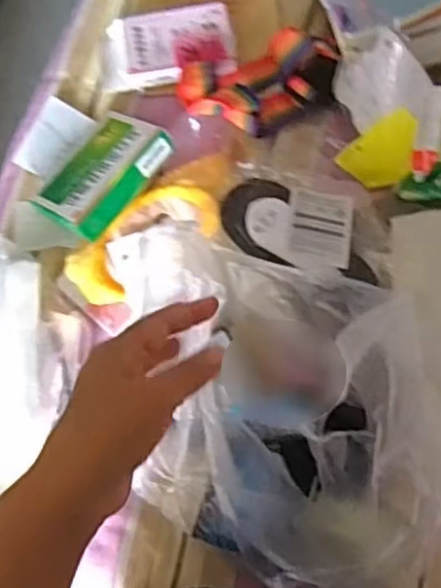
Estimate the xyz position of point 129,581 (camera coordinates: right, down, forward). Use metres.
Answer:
(-0.092, 0.297, 0.764)

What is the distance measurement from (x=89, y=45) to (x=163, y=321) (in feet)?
2.007

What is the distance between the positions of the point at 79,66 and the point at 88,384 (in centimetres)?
63.0

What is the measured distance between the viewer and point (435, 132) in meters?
0.740

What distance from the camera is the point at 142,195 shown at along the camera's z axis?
0.806m

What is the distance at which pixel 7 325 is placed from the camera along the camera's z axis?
809mm

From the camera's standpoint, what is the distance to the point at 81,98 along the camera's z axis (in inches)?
35.14

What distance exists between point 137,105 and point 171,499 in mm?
482

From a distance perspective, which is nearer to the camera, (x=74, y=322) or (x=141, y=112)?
(x=74, y=322)

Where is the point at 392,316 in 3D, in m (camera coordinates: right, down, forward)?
(0.158, 0.019, 0.628)

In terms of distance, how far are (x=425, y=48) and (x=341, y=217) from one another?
202 mm

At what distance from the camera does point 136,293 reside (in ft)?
2.614

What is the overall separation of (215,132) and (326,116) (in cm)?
14.0

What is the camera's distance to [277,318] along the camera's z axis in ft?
2.332

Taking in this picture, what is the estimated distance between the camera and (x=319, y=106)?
2.736 feet

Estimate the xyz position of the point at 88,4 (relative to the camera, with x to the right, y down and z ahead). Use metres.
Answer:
(-0.182, -0.402, 0.943)

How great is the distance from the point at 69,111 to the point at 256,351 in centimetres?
38.0

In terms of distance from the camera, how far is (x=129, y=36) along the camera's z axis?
0.863m

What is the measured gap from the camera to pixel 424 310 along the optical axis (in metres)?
0.708
